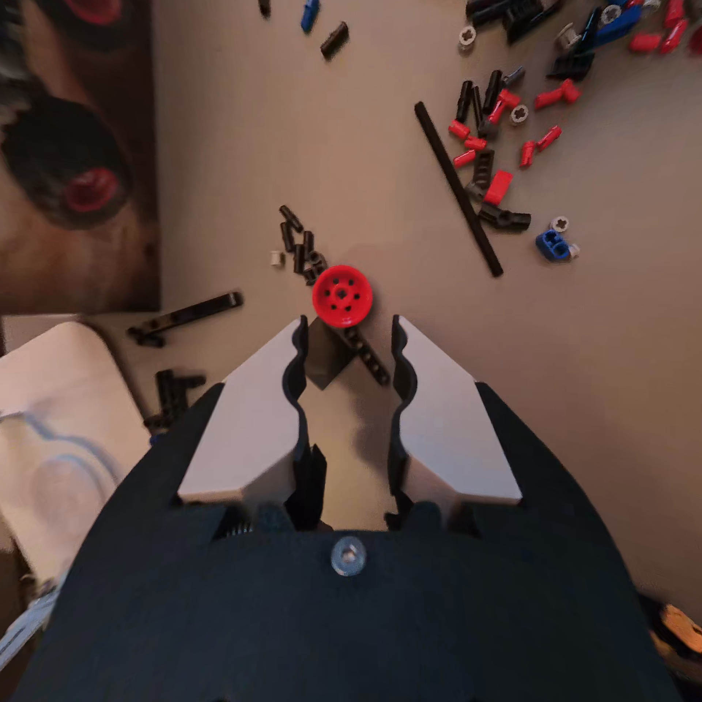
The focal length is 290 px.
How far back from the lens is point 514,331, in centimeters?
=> 15.9
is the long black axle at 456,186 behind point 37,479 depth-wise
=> no
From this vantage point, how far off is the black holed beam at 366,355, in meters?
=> 0.171
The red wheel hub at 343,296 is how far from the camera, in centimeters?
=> 15.6
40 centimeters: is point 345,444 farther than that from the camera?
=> no
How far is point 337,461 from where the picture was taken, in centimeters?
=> 18.9
